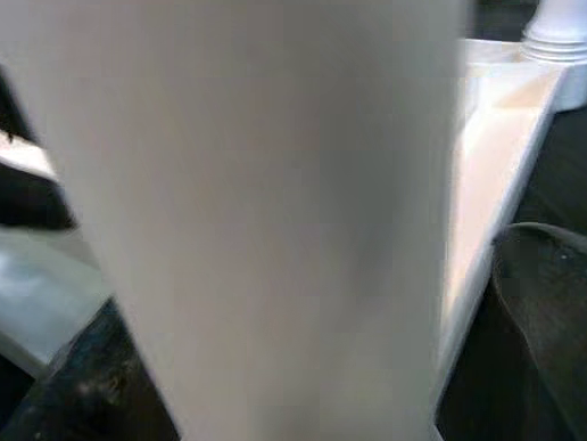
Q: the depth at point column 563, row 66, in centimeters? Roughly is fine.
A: 28 centimeters
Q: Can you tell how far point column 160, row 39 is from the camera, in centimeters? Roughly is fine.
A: 4 centimeters
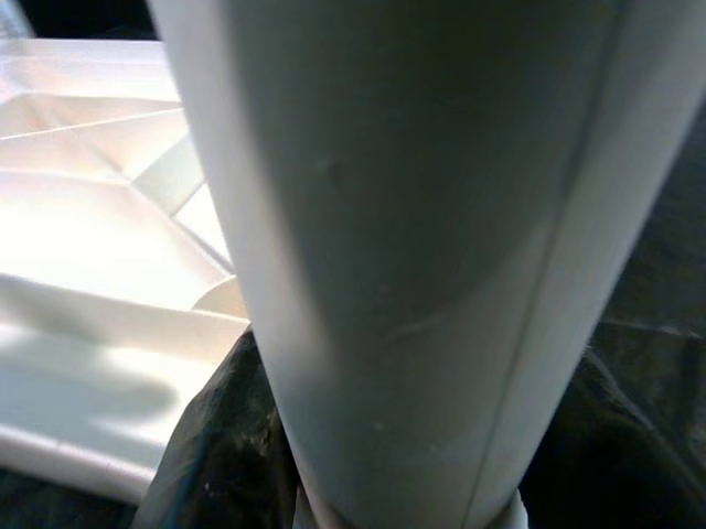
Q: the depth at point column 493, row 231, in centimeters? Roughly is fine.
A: 4 centimeters
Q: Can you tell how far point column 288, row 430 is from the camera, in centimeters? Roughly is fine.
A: 6 centimeters
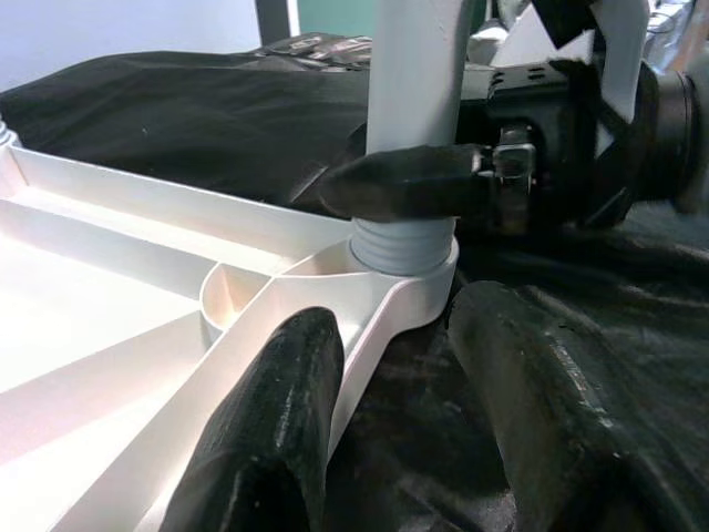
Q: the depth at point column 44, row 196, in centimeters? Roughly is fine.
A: 27 centimeters
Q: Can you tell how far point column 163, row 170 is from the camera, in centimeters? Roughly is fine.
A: 29 centimeters
